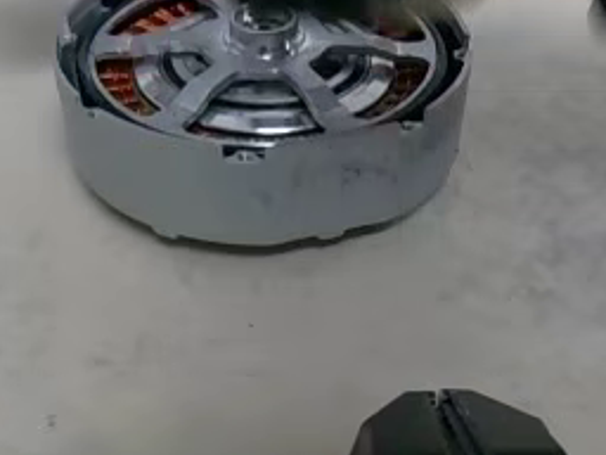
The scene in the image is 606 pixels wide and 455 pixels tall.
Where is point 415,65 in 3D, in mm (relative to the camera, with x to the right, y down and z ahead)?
(26, -37, 217)

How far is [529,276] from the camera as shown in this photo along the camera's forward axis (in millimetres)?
195

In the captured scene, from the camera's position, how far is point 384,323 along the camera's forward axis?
0.184 m

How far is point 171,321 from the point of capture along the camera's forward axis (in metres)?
0.183

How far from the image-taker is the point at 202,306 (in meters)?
0.187

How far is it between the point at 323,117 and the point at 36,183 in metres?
0.070

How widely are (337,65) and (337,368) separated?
77mm

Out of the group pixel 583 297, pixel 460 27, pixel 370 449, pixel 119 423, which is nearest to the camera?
pixel 370 449

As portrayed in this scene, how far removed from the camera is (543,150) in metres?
0.234

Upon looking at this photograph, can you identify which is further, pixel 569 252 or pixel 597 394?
pixel 569 252

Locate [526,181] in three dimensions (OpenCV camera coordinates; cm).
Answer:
(5.3, -1.1, 22.3)

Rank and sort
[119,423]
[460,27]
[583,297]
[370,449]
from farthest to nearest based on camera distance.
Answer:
[460,27] → [583,297] → [119,423] → [370,449]

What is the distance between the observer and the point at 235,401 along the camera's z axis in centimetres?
16.6

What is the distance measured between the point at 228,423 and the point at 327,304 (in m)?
0.037

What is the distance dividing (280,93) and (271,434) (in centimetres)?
7.9

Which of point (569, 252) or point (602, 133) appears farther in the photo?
point (602, 133)

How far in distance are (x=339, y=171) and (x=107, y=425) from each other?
0.067 m

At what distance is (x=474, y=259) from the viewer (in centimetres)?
20.0

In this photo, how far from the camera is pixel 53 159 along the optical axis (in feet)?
0.749

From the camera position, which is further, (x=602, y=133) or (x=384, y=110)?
(x=602, y=133)

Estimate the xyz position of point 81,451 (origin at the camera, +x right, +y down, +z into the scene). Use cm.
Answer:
(-3.7, 3.8, 15.6)

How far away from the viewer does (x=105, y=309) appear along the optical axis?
18.5 cm

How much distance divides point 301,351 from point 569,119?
0.364ft
